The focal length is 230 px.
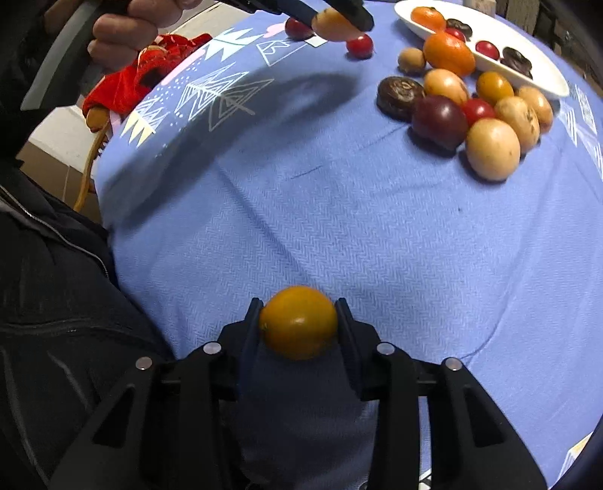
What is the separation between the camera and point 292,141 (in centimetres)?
16.7

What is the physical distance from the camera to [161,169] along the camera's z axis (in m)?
0.211

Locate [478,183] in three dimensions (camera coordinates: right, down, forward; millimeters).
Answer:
(124, -44, 118)

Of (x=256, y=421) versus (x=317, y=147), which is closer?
(x=256, y=421)

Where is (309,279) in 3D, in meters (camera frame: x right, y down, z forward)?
(0.007, 0.018, 0.135)

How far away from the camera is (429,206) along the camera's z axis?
126 millimetres

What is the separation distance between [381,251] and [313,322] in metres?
0.059

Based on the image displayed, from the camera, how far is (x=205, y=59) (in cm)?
27.5

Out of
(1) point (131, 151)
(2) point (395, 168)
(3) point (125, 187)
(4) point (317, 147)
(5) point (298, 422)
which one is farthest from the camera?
(1) point (131, 151)

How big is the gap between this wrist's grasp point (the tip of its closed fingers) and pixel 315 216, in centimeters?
5.9

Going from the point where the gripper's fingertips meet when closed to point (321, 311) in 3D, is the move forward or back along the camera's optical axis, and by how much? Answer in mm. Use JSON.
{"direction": "back", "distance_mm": 26}

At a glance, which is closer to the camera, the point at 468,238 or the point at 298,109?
the point at 468,238

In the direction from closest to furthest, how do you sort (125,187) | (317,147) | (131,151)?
(317,147) → (125,187) → (131,151)

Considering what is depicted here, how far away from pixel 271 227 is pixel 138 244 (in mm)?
147

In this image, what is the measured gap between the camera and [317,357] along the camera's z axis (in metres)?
0.121

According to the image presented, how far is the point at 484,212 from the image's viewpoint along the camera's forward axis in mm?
113

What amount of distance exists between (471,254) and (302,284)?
0.348ft

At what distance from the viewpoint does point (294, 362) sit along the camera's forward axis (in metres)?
0.124

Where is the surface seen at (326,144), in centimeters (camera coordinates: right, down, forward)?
(2.1, -7.7, 15.7)

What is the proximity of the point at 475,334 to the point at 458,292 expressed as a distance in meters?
0.029

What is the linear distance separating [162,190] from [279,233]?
0.143 metres

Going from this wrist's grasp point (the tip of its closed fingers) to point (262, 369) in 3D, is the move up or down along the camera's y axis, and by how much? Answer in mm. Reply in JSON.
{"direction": "down", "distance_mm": 38}

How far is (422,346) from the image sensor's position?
0.106 metres

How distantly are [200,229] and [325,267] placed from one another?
102 millimetres

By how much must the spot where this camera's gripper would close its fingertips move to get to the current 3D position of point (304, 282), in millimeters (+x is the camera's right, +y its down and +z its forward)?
(3, -16, 6)

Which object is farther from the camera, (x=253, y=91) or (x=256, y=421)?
(x=253, y=91)

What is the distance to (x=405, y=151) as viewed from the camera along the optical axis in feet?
0.456
